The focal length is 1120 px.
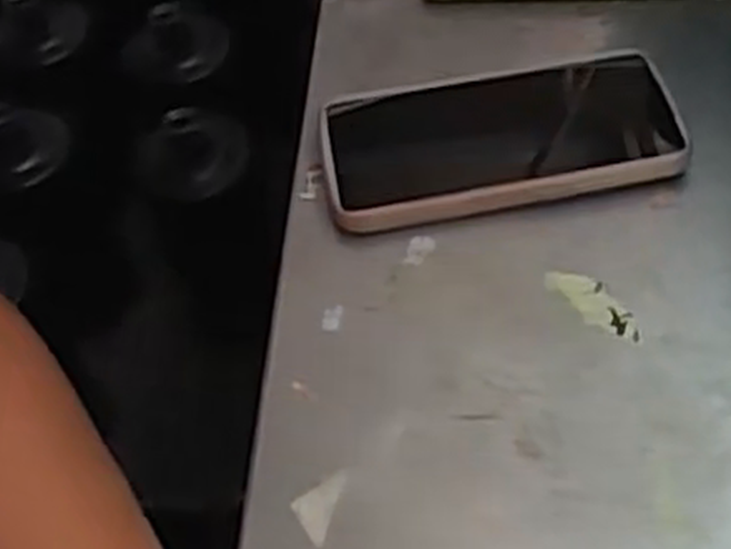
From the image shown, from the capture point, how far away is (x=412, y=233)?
1.607 feet

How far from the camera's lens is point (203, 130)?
0.732 m

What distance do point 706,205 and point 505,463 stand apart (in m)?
0.155

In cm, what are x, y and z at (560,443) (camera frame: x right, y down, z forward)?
(7.4, 6.3, 42.7)

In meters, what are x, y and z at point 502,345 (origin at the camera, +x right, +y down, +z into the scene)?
(0.055, 0.028, 0.453)

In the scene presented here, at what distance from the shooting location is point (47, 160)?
0.777m

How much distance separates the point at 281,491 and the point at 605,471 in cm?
11.8

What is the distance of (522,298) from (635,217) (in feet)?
0.225

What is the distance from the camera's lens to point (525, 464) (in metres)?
0.421

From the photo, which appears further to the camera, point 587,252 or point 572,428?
point 587,252

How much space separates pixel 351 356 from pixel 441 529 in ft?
0.270

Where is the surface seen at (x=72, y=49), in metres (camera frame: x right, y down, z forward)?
(-0.209, -0.163, 0.822)

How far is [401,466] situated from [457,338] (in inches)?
2.35

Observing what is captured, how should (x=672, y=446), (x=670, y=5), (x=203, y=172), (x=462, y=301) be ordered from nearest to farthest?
(x=672, y=446) < (x=462, y=301) < (x=670, y=5) < (x=203, y=172)

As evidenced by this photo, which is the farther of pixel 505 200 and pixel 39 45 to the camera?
pixel 39 45

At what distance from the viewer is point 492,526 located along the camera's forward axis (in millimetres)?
408

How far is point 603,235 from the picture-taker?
484 mm

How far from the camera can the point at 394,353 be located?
1.499 feet

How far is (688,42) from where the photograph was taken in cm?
56.2

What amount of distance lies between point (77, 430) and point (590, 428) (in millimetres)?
184

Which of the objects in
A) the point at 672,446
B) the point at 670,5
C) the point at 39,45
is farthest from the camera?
the point at 39,45

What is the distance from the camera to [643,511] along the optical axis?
0.406 m

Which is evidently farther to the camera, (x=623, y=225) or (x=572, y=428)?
(x=623, y=225)
